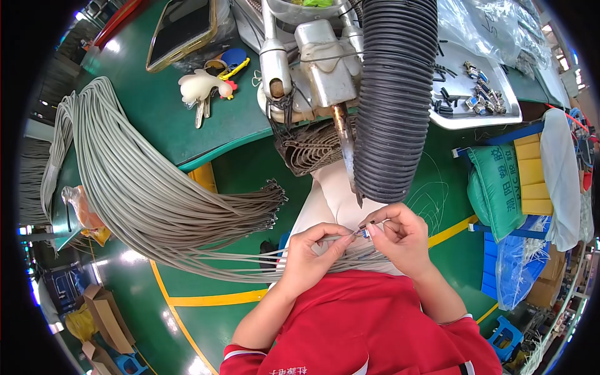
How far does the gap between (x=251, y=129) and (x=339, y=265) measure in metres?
0.321

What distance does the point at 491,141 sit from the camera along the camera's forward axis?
2.530ft

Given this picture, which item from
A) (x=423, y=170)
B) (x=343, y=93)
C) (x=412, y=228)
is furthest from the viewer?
(x=423, y=170)

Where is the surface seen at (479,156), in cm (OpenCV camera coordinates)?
(79.1, -17.6, 64.7)

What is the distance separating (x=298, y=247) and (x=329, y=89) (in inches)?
7.13

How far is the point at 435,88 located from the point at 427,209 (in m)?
0.889

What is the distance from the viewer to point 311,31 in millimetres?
96

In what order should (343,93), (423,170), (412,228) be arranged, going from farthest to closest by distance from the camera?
(423,170)
(412,228)
(343,93)

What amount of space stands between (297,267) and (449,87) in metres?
0.307

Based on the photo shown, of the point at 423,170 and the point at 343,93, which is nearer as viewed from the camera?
the point at 343,93

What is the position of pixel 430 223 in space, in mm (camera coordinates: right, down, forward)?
(639, 165, 899)

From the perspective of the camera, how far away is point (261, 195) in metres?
0.552

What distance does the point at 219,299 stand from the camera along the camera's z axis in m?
0.818

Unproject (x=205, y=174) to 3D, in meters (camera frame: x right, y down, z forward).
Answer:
(-0.514, -0.089, 0.810)

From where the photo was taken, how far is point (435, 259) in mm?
963

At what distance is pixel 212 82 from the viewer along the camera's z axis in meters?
0.149

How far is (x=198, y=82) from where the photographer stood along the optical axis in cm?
14.2

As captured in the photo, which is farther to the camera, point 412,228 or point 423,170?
point 423,170

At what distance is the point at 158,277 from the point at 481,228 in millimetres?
2053

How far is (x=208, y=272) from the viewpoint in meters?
0.302

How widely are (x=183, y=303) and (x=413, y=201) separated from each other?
1.476 meters

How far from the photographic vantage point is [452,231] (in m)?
0.896
